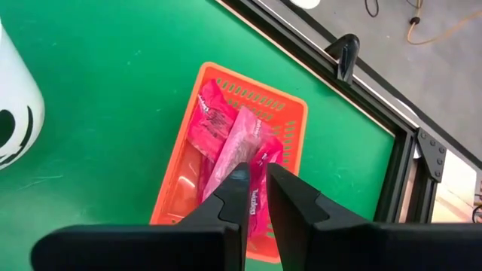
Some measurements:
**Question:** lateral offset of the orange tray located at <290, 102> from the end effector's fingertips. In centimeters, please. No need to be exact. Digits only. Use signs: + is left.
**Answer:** -4

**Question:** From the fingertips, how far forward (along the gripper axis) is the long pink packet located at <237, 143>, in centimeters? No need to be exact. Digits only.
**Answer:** 14

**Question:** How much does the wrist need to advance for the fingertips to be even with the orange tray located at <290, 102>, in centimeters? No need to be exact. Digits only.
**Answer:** 15

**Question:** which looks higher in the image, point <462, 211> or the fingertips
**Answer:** the fingertips

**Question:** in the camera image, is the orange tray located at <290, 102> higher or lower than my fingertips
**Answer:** higher

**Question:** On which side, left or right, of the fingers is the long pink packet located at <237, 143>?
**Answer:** left

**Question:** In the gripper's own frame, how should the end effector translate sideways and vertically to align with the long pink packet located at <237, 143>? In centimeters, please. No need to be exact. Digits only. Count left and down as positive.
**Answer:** [1, 4]

